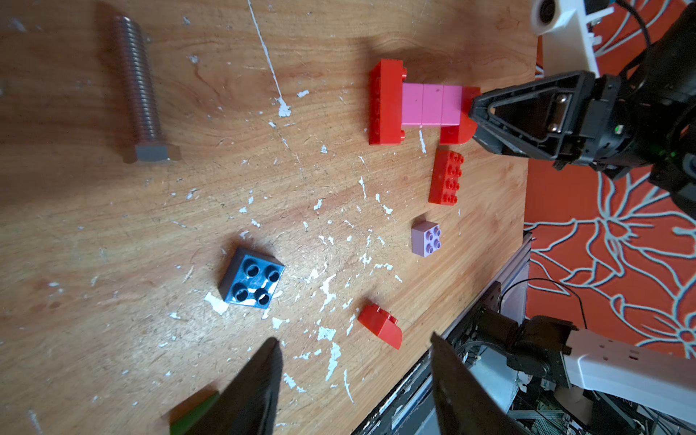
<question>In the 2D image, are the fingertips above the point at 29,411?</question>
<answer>yes</answer>
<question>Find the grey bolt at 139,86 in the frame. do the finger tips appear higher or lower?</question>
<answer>lower</answer>
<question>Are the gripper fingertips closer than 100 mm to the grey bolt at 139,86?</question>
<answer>no</answer>
